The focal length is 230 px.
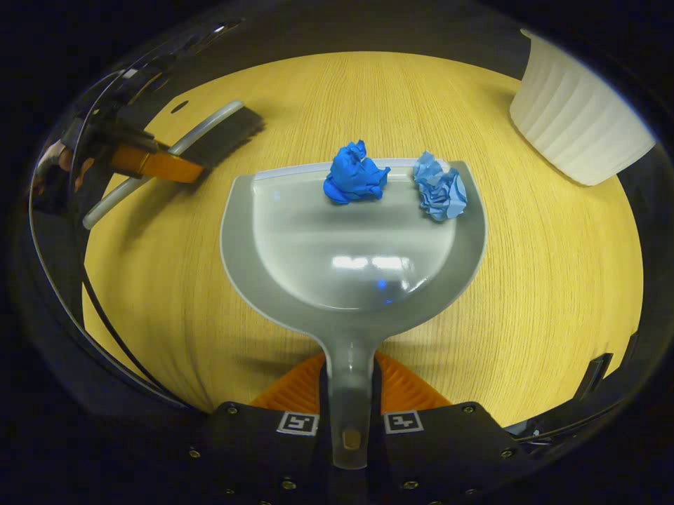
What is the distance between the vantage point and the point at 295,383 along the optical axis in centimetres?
10.1

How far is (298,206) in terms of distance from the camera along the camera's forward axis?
183 millimetres

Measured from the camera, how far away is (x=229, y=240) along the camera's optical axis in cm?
15.6

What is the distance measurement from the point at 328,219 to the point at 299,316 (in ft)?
0.29

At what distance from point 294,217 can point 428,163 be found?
0.401 ft

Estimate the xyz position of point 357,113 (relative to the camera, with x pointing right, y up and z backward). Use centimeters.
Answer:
(2.1, 18.4, -21.3)

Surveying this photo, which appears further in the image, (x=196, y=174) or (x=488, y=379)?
(x=196, y=174)

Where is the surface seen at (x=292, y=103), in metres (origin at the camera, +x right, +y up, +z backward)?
(-0.063, 0.225, -0.232)

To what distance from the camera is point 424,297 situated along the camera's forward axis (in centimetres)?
14.6

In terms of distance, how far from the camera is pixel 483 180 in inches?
6.88

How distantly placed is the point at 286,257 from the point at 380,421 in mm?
145

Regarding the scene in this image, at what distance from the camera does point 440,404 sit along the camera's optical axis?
0.236ft

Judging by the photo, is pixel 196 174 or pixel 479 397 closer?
pixel 479 397

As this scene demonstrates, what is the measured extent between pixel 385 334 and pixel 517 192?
0.20 m

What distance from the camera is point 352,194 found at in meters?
0.17

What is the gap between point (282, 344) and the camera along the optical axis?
167mm

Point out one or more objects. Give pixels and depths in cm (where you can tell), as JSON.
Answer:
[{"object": "grey plastic dustpan", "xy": [348, 259], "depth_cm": 17.0}, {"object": "pale wooden desktop", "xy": [550, 280]}, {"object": "crumpled dark blue paper ball", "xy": [354, 176], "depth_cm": 15.6}, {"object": "white ribbed plastic garbage bin", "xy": [576, 130]}, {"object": "crumpled light blue paper ball", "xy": [439, 189], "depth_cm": 15.5}]

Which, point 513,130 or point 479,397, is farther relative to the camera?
point 513,130
